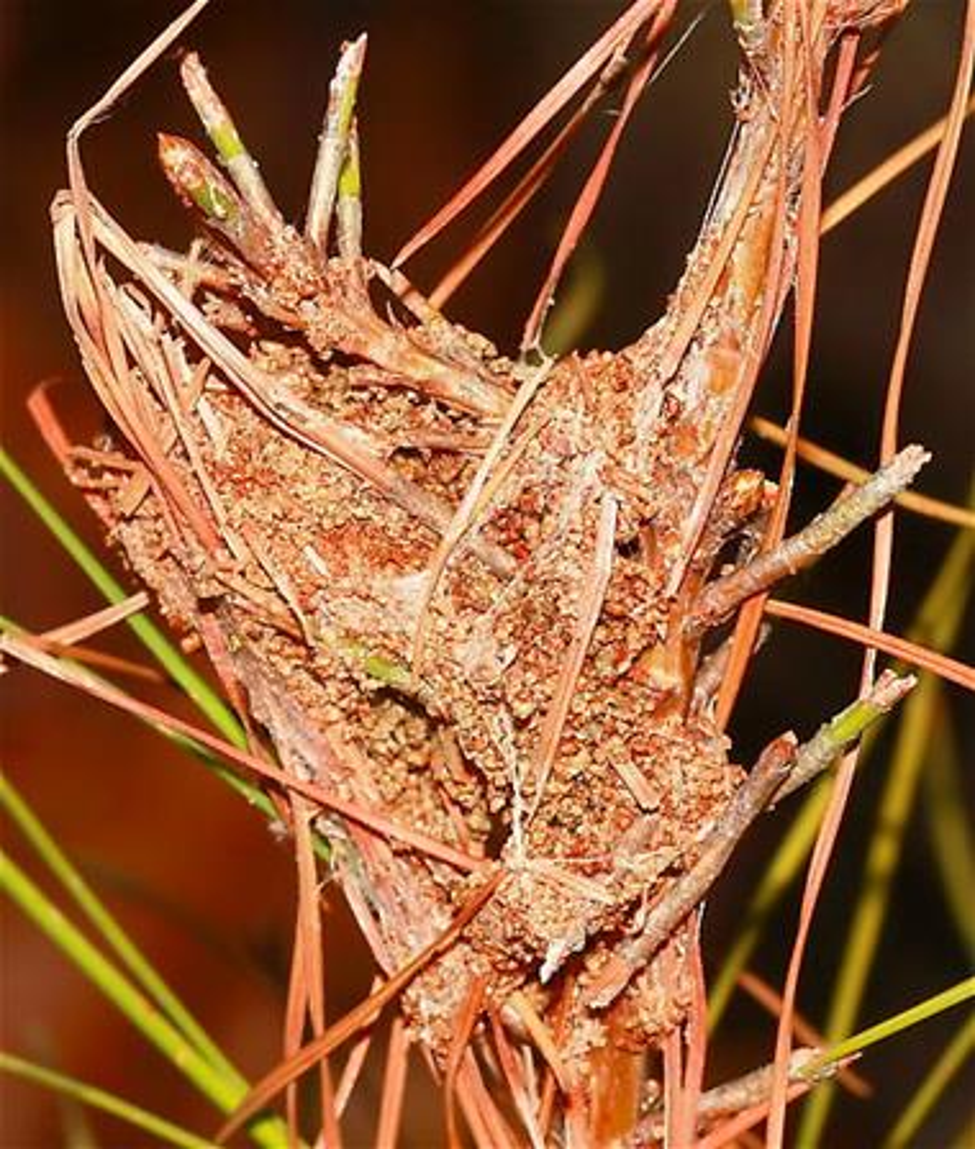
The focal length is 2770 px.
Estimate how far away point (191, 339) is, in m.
0.243
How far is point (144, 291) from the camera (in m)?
0.246
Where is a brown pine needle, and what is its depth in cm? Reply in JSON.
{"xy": [355, 1016], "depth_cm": 24.7}
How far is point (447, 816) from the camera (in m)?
0.253
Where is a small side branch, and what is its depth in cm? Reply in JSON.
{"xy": [740, 819], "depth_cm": 24.0}
